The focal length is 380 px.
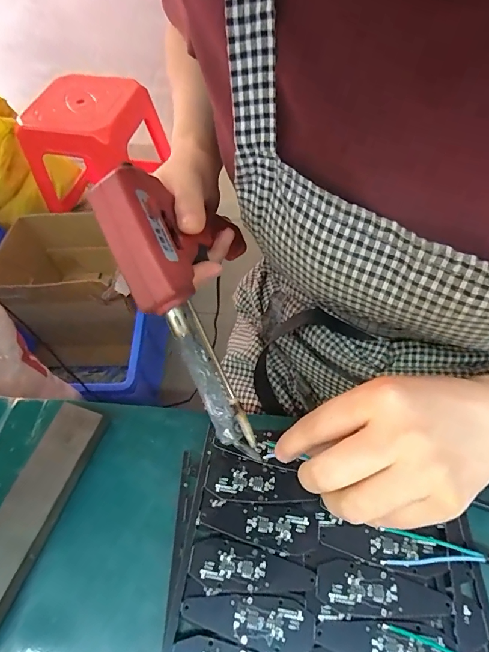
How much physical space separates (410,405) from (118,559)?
18.5 centimetres

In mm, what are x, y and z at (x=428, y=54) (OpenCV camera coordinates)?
(80, -119, 167)

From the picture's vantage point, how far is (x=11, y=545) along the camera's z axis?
0.213 metres

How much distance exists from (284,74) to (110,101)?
3.373 feet

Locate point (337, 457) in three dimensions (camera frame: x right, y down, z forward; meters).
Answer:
(0.045, 0.063, 0.184)

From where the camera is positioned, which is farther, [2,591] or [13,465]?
[13,465]

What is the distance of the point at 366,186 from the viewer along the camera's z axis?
19.3 centimetres

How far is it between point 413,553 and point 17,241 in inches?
44.71

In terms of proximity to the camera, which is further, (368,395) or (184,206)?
(184,206)

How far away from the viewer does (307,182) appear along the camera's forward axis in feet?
0.684

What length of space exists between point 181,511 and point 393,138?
233 mm

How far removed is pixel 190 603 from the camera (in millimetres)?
202

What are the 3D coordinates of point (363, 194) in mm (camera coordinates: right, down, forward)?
(61, -67, 194)

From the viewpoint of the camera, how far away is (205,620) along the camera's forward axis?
198mm

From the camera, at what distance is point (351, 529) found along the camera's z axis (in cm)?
21.7

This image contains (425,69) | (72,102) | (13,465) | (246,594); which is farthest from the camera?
(72,102)

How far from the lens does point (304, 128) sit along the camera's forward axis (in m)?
0.201

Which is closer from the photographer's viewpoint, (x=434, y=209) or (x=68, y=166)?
(x=434, y=209)

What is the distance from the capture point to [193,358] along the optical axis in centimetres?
21.3

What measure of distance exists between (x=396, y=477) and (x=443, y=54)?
188 millimetres

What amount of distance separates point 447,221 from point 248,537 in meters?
0.195

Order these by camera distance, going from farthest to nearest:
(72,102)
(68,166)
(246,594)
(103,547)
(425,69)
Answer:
(68,166) > (72,102) > (103,547) > (246,594) > (425,69)

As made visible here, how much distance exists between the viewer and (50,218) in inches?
44.88
